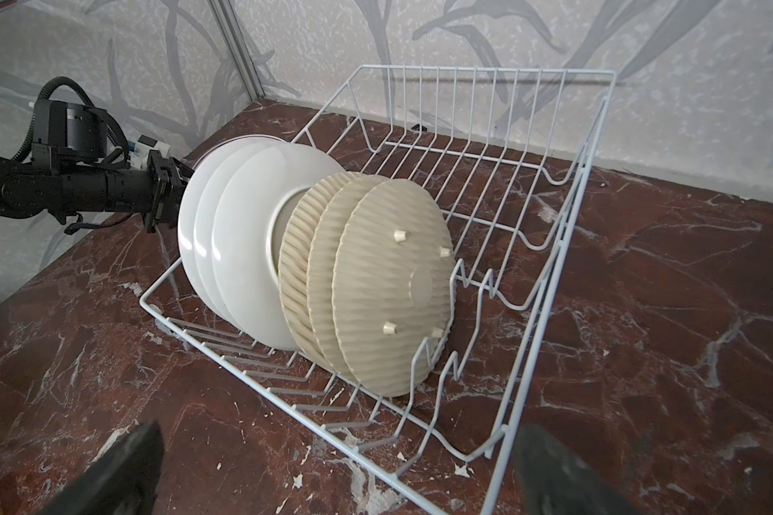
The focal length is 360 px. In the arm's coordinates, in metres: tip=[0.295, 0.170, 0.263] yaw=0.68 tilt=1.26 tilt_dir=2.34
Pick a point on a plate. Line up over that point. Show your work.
Plate: pixel (285, 169)
Where the gripper would land: below the picture
Error right in the picture ~ -0.075 m
Error up in the picture ~ 0.257 m
Picture right, in the arm's axes = (cos(yaw), sin(yaw)) = (cos(0.68), sin(0.68)) = (0.778, 0.629)
Picture up, in the arm's axes = (-sin(yaw), cos(yaw)) = (-0.629, 0.778)
Move = error right * picture right + error up * picture up = -0.075 * (0.778, 0.629) + 0.257 * (-0.629, 0.778) = (-0.220, 0.153) m
Goal = tip + move = (0.295, 0.170) + (-0.220, 0.153) = (0.075, 0.323) m
Length of the move = sqrt((-0.220)**2 + 0.153**2) = 0.268 m
Already lined up (within 0.02 m)? 0.268 >= 0.02, so no
